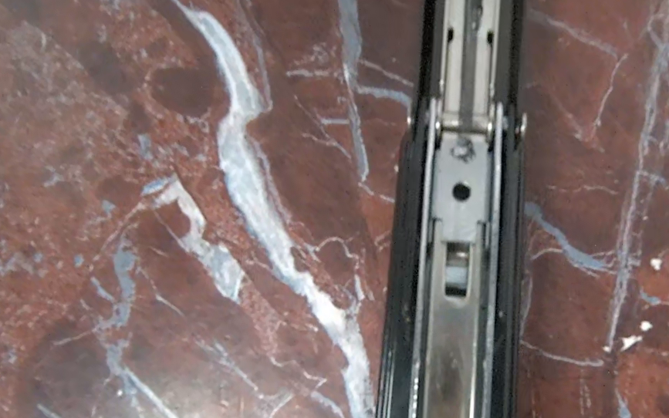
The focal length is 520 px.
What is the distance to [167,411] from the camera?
0.141 meters

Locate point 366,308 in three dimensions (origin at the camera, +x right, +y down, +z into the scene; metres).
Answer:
(0.009, 0.024, 0.135)

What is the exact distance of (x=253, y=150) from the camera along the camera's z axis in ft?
0.499

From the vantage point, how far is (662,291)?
118mm

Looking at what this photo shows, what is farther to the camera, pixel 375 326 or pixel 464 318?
pixel 375 326

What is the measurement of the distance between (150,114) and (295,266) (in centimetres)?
5.5

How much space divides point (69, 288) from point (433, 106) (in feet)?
0.342

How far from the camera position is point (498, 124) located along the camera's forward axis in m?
0.112

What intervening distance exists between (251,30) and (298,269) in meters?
0.063

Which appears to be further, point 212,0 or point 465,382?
point 212,0

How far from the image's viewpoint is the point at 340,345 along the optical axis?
0.134 metres

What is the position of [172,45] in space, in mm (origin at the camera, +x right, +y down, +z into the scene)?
(-41, -39, 164)

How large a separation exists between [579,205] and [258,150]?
8.6cm

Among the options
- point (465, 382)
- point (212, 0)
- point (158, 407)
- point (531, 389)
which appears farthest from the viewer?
point (212, 0)

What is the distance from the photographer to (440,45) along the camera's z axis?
0.121 m

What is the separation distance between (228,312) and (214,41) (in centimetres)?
6.9

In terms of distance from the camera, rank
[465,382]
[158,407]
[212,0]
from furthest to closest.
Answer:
[212,0]
[158,407]
[465,382]

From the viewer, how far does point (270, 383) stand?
0.447 feet

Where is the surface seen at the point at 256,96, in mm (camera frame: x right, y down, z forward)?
(-19, -27, 155)

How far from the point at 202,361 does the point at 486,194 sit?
8.3cm

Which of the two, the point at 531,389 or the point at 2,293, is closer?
the point at 531,389

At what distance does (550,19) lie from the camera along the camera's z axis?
142mm

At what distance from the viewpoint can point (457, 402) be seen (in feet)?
0.321
